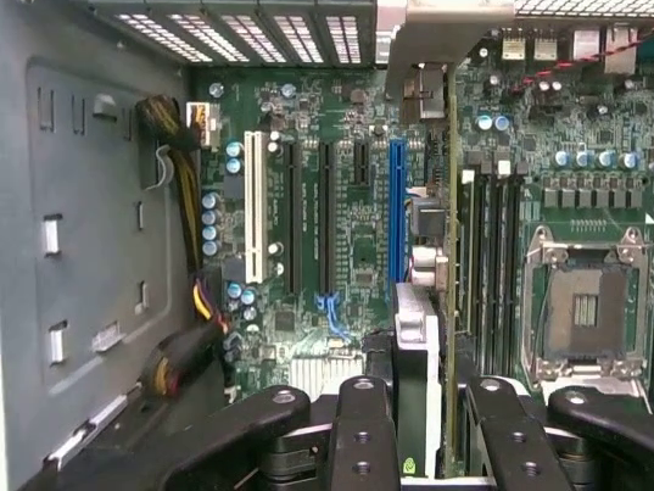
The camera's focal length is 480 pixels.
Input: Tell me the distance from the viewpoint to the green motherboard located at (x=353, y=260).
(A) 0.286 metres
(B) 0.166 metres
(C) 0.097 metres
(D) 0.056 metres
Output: A
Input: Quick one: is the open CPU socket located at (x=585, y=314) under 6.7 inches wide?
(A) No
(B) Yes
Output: B
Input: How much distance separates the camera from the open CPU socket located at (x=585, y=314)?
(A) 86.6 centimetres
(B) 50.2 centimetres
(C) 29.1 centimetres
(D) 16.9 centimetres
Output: C
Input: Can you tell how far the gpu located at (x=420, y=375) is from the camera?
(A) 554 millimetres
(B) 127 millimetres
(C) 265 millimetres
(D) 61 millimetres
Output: B
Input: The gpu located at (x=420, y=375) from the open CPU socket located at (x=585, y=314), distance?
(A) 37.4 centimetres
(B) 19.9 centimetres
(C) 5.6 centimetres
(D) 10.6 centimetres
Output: B
